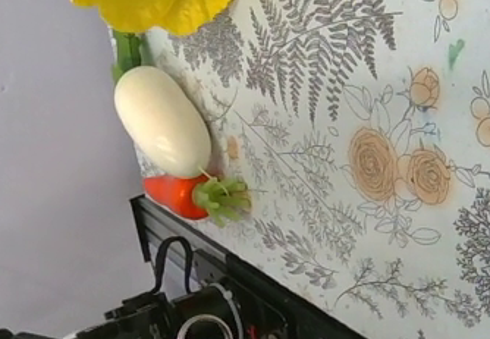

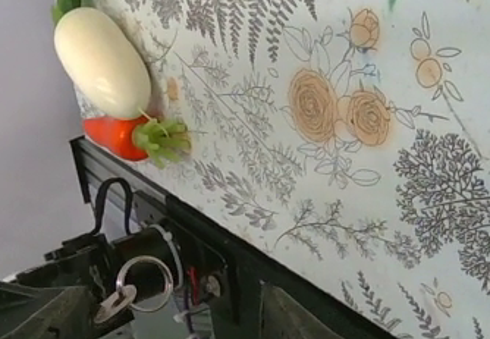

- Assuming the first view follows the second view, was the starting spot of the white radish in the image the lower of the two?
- no
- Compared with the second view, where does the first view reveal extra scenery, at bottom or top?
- top
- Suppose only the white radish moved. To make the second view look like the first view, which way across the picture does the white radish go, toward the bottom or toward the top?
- toward the bottom
